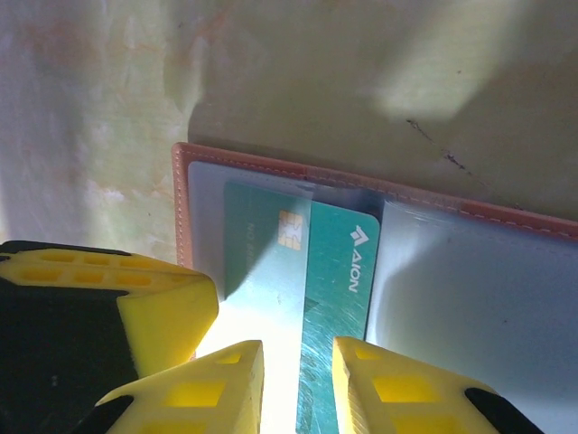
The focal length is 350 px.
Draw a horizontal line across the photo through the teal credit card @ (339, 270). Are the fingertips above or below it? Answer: In the photo, the fingertips are below the teal credit card @ (339, 270).
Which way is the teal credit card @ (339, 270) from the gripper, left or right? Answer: Horizontally, the teal credit card @ (339, 270) is offset from the gripper to the right.
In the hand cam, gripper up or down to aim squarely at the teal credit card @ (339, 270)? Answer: In the gripper's camera frame, the direction toward the teal credit card @ (339, 270) is up.
